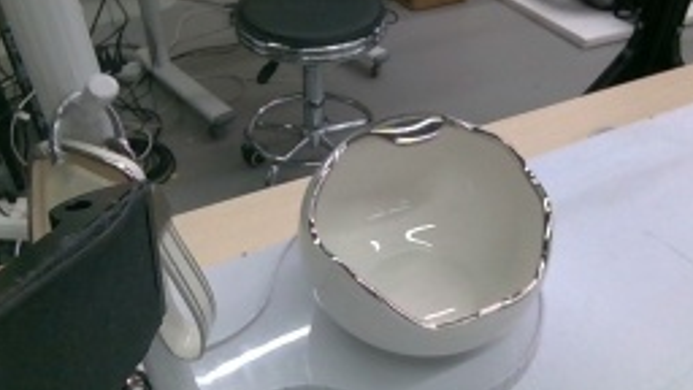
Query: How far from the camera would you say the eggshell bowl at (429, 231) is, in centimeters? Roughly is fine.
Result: approx. 37 centimeters
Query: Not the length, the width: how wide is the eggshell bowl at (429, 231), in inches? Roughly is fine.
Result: approx. 5 inches
